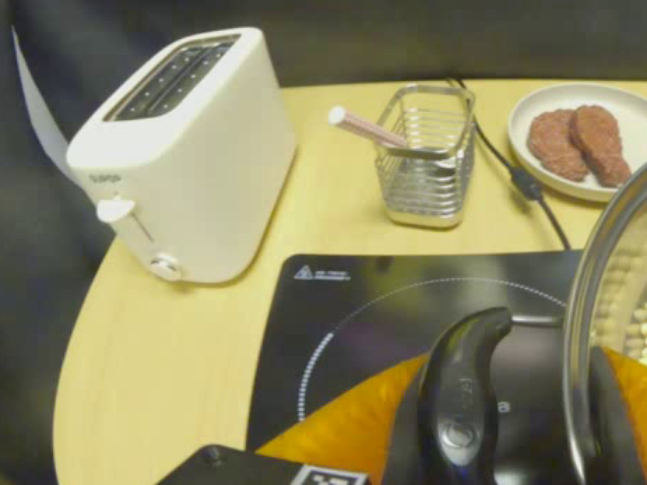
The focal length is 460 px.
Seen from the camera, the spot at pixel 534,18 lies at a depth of forty-seven centimetres.
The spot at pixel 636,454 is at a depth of seven centimetres.
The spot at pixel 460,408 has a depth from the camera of eleven centimetres.
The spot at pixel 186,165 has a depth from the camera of thirty-four centimetres.
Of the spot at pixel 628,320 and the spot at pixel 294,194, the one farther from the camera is the spot at pixel 294,194.
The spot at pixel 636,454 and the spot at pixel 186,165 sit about thirty-four centimetres from each other.
